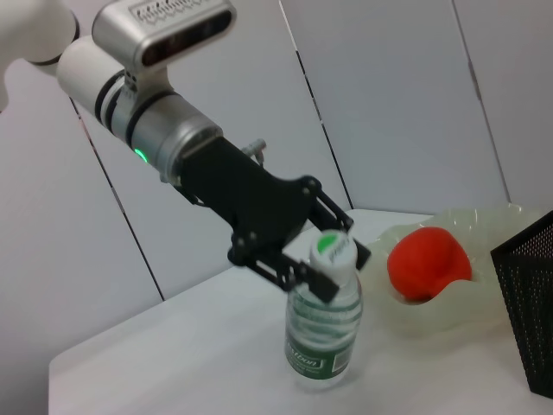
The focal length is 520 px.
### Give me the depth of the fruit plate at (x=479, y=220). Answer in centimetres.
About 59cm.

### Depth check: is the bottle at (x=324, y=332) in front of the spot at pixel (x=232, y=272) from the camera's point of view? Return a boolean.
True

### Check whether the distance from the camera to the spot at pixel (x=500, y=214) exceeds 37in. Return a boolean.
False

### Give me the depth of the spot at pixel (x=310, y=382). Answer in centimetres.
About 47cm.

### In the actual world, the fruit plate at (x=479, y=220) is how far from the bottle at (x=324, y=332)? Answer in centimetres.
About 28cm.

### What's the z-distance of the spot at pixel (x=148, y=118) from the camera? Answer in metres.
About 0.37m.

